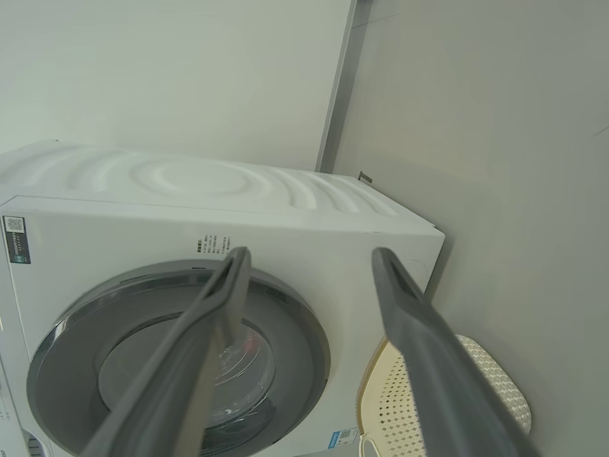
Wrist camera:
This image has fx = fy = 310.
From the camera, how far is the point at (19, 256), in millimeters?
381 mm
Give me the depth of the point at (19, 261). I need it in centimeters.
38.3 cm
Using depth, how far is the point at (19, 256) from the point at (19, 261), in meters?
0.007 m
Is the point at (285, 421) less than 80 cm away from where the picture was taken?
Yes
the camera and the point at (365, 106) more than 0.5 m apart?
Yes
